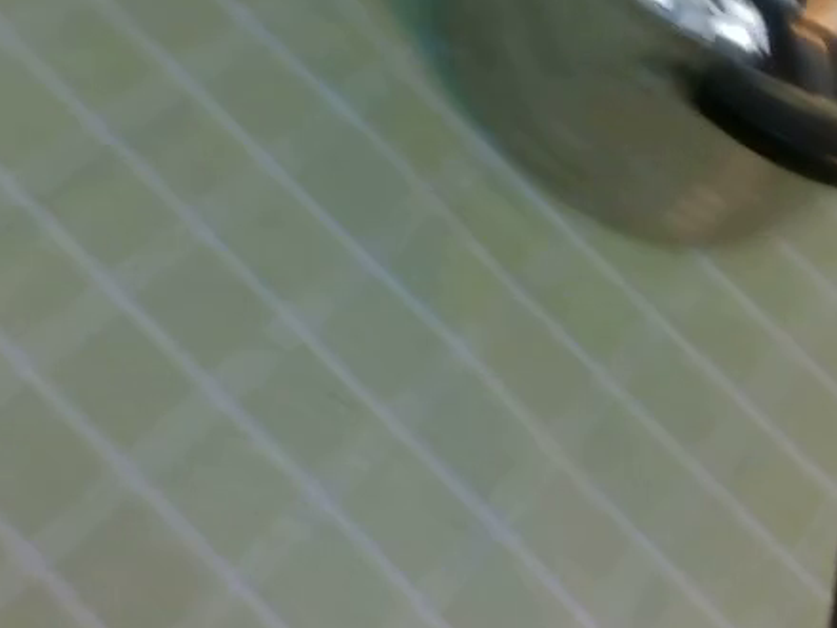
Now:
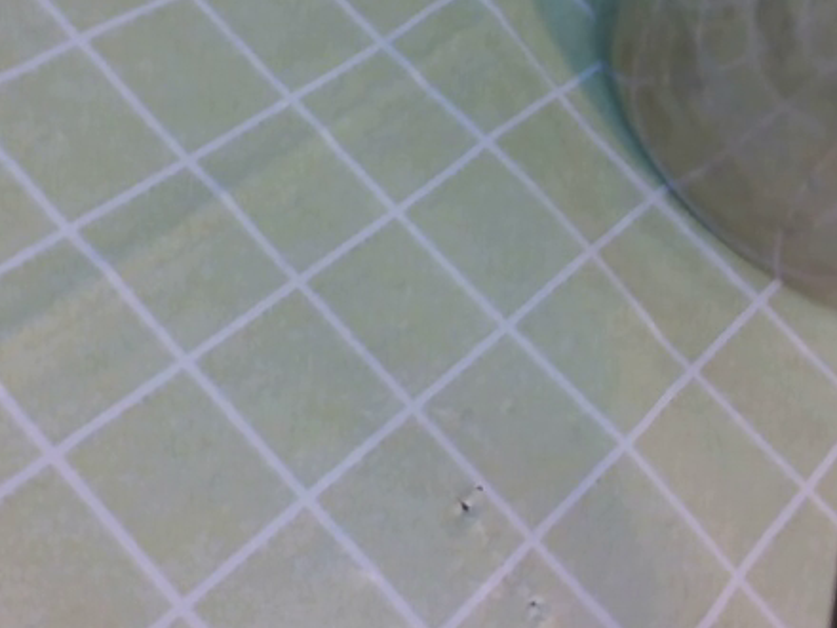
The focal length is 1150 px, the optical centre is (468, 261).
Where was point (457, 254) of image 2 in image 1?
[325, 200]
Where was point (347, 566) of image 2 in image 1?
[233, 435]
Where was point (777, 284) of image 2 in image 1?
[591, 221]
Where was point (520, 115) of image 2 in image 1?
[380, 87]
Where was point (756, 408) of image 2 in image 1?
[563, 315]
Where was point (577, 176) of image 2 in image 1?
[426, 136]
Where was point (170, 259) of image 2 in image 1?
[95, 210]
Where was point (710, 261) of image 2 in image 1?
[533, 202]
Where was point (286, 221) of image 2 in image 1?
[187, 178]
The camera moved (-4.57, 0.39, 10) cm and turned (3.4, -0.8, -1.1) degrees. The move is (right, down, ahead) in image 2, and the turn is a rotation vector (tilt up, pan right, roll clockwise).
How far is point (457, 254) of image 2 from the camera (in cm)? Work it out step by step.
In image 1: (325, 200)
Lens distortion: small
Corrected for the turn = (325, 200) rotated by (-3.4, 0.8, 1.1) degrees = (342, 266)
Parallax in x = 342 - 457 = -115 px
Pixels from centre = 342 - 468 = -126 px
Depth = (focal length × move right - pixels from centre × move ahead) / parallax = (1150 × (-4.57) - (-126) × 10) / (-115) = (-5255.5 - (-1260)) / (-115) = -3995.5 / (-115) = 34.7 cm
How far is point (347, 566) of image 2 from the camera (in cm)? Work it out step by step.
In image 1: (233, 435)
Lens distortion: small
Corrected for the turn = (233, 435) rotated by (-3.4, 0.8, 1.1) degrees = (243, 500)
Parallax in x = 243 - 347 = -104 px
Pixels from centre = 243 - 468 = -225 px
Depth = (focal length × move right - pixels from centre × move ahead) / parallax = (1150 × (-4.57) - (-225) × 10) / (-104) = (-5255.5 - (-2250)) / (-104) = -3005.5 / (-104) = 28.9 cm
